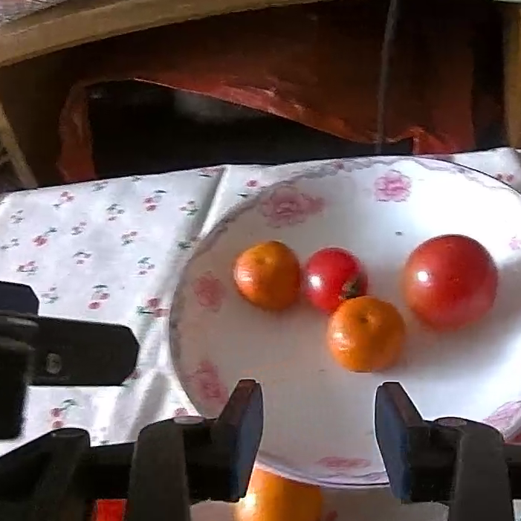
<question>Wedging a spacer between the orange at 368,332 and the tomato at 450,275, should it be placed just left or right of the orange at 368,332 in the image?</question>
<answer>right</answer>
<question>Suppose the tomato at 450,275 is dragged straight away from the orange at 368,332. Which way does it move in the camera's view, right or left?</question>
<answer>right</answer>
